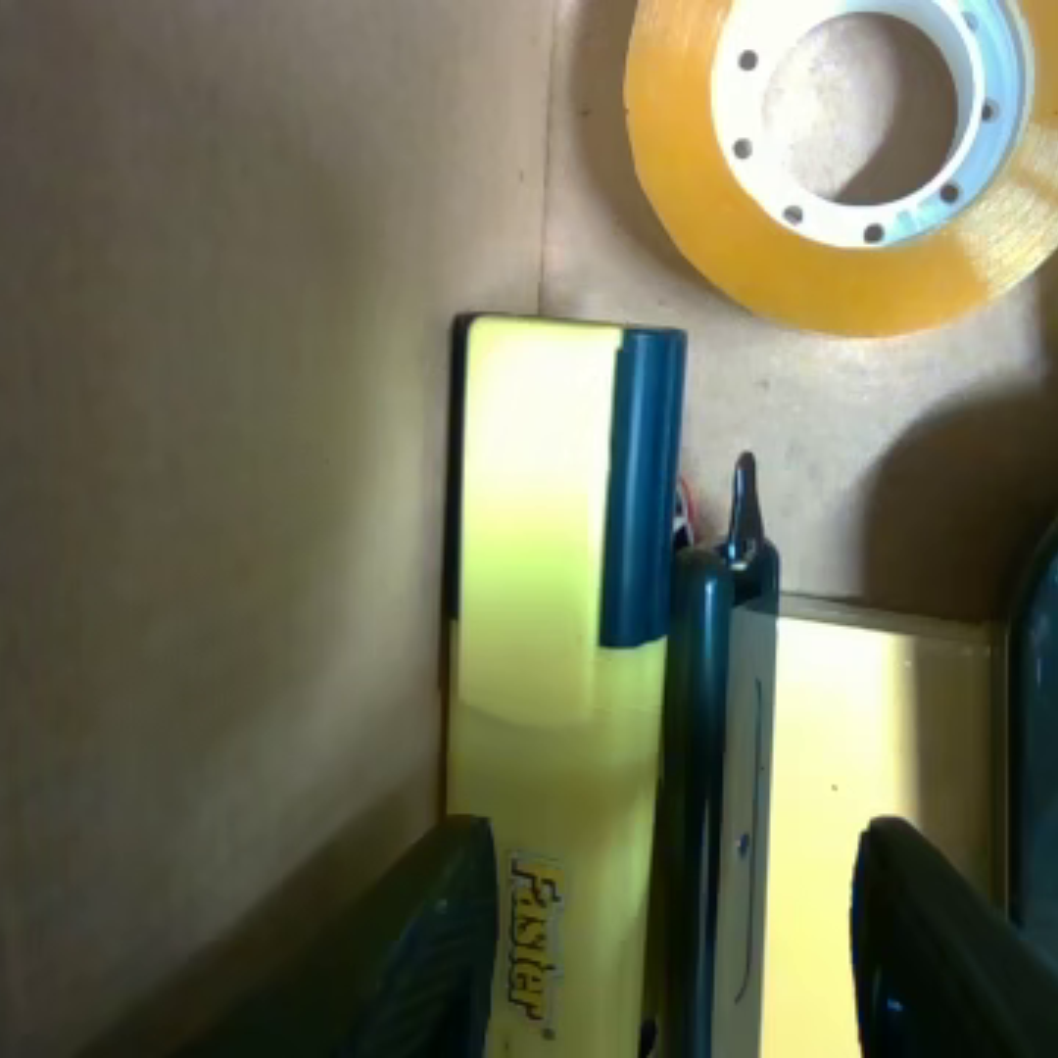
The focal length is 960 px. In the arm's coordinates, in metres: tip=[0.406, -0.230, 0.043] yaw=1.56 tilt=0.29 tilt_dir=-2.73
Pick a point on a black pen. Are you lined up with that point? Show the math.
Black pen: at (706, 706)
Where the gripper would land: (676, 792)
Offset right in the picture ≈ 0.004 m
Offset up in the picture ≈ 0.010 m
Picture right, in the arm's axes = (cos(yaw), sin(yaw)) = (cos(1.56), sin(1.56)) = (0.011, 1.000)
Picture up, in the arm's axes = (-sin(yaw), cos(yaw)) = (-1.000, 0.011)
Move = offset right × picture right + offset up × picture up = 0.004 × (0.011, 1.000) + 0.010 × (-1.000, 0.011) = (-0.010, 0.004) m
Target = tip + move = (0.406, -0.230) + (-0.010, 0.004) = (0.396, -0.226) m
Distance to move = √((-0.010)² + 0.004²) = 0.011 m
Lined up (within 0.02 m)? 0.011 < 0.02, so yes
